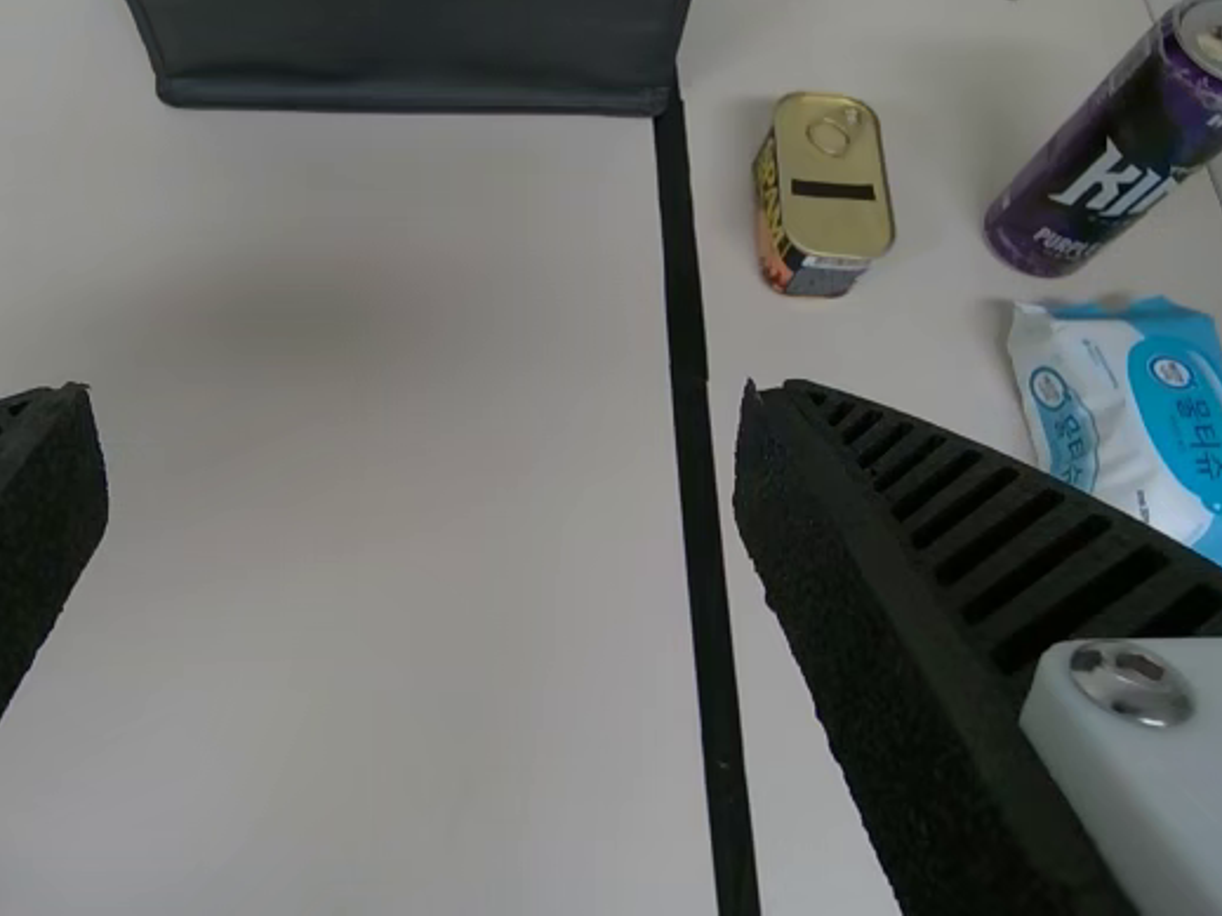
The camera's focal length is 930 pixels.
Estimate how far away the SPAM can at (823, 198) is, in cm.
49.8
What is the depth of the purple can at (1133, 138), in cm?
41.1
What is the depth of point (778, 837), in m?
0.384
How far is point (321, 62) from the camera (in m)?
0.511
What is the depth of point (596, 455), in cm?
45.3
